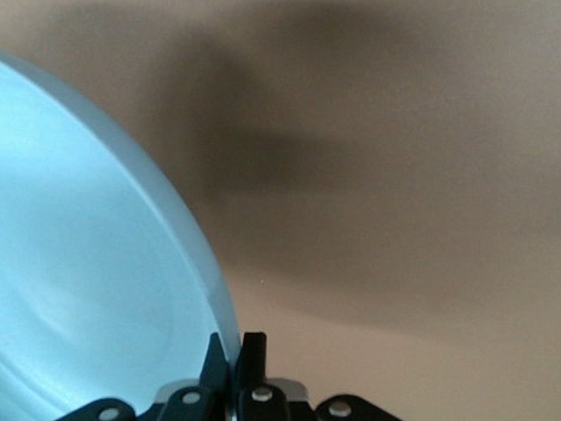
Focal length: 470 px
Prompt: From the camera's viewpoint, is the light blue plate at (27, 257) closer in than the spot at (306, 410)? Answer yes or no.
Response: no

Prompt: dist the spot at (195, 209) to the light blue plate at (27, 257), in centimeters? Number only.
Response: 11.1

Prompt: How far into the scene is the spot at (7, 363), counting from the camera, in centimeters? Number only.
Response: 22.4

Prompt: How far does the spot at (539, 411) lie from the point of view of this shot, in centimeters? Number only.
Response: 28.9

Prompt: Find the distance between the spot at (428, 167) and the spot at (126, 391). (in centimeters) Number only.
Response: 17.5

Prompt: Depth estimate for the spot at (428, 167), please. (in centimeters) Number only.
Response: 23.4

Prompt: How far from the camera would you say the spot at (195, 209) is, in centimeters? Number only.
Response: 29.2

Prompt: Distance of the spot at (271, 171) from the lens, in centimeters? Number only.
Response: 26.1

